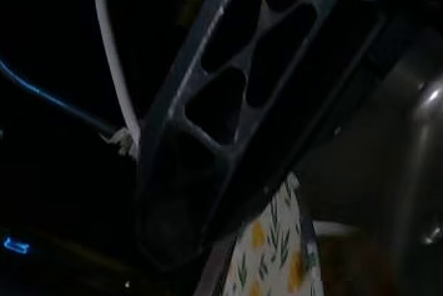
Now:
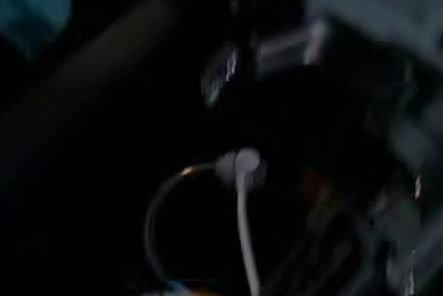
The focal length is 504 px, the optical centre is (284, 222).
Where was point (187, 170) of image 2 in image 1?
out of view
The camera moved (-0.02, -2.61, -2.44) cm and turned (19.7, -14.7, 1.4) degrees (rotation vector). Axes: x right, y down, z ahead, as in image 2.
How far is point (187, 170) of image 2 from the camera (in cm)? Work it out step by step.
Same point in image 1: out of view, so can't triangulate
Depth by eye ≈ 63.6 cm
